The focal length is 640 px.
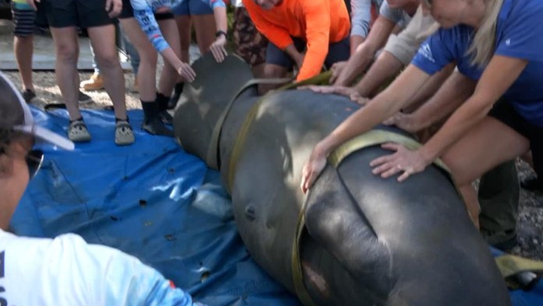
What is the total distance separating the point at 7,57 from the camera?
26.3 ft

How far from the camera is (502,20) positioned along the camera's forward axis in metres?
2.45

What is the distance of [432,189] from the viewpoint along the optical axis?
93.8 inches

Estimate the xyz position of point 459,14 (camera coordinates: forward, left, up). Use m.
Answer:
(2.49, -0.76, 0.56)

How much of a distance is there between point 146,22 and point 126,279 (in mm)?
3787

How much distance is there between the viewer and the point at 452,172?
2.77 metres

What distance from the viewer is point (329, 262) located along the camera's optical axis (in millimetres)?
2460

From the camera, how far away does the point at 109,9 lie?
4673mm

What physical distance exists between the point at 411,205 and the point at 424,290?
1.09 ft

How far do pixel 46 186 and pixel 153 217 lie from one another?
856 mm

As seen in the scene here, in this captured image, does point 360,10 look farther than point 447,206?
Yes

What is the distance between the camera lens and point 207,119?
14.7ft

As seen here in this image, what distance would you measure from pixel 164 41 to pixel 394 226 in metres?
2.95

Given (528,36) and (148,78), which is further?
(148,78)

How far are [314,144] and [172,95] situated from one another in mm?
3424

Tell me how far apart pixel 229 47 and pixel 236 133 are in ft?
15.3

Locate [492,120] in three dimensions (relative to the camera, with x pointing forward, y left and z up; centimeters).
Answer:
(292, -103, 15)

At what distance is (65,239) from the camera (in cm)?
115

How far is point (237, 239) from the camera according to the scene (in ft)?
11.5

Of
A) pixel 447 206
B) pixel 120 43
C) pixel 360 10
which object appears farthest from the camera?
pixel 120 43

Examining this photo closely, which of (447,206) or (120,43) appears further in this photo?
(120,43)

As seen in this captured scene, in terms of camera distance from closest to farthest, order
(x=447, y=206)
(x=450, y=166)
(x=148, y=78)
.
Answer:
(x=447, y=206) < (x=450, y=166) < (x=148, y=78)

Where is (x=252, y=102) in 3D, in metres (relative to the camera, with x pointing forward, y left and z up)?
(3.88, 0.11, 0.31)
